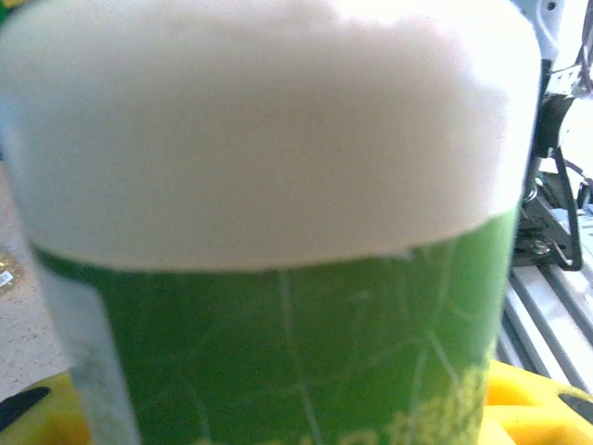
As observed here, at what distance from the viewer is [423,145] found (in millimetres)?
45

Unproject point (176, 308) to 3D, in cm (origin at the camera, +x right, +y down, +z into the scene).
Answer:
(-1.5, 1.1, 4.5)

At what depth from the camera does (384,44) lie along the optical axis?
0.139ft

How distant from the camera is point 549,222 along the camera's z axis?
1.141 ft

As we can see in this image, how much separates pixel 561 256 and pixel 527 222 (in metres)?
0.048

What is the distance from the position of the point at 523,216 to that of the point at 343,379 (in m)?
0.380

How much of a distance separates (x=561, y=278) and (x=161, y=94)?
0.361m

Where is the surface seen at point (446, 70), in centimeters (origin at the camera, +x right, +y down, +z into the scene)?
(1.9, -1.9, 4.5)

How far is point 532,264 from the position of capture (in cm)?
31.8

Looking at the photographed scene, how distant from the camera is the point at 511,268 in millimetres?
317

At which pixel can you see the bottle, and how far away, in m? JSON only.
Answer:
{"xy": [279, 167], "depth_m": 0.042}

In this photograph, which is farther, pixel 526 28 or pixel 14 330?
pixel 14 330

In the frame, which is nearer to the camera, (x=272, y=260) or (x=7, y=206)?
(x=272, y=260)

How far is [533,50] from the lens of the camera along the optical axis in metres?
0.264

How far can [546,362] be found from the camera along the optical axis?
0.247 m

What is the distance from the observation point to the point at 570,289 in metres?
0.293

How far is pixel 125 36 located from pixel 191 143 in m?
0.014

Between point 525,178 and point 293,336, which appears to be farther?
point 525,178
